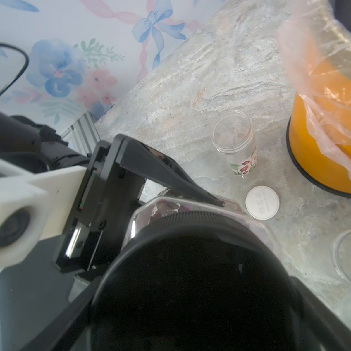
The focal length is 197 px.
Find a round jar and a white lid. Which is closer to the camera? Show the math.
Round jar: at (233, 136), depth ≈ 28.7 cm
White lid: at (262, 202), depth ≈ 39.7 cm
Comparison: 28.7 < 39.7
Answer: round jar
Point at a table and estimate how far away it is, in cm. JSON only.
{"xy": [205, 75], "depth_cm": 54.8}
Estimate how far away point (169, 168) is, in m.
0.16
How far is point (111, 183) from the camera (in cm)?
15.2
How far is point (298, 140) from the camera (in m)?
0.34
